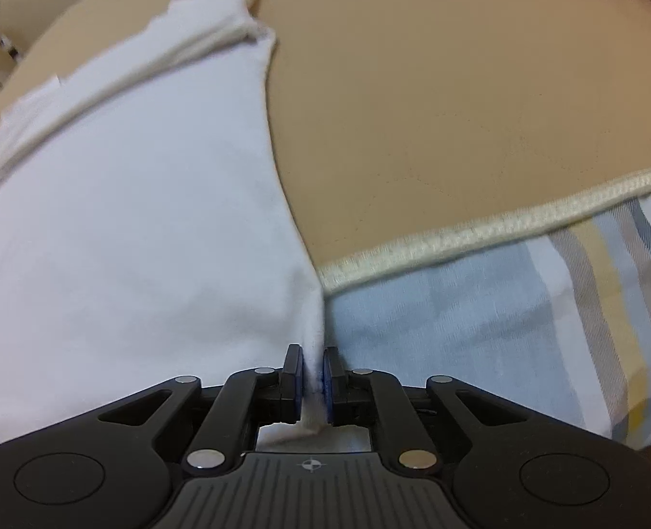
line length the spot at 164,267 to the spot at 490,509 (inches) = 6.9
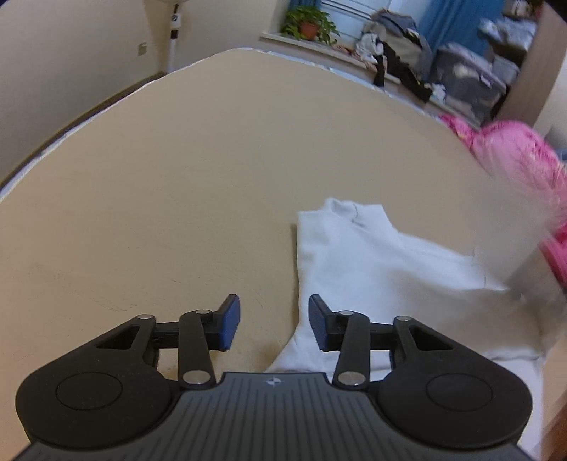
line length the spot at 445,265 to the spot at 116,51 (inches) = 72.6
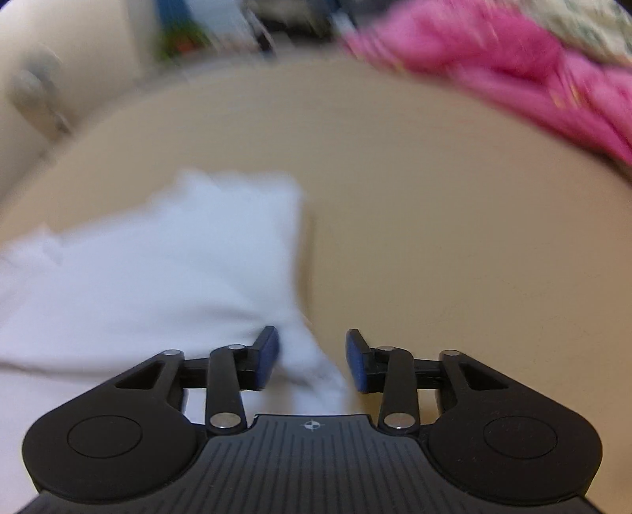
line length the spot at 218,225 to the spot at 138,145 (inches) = 18.4
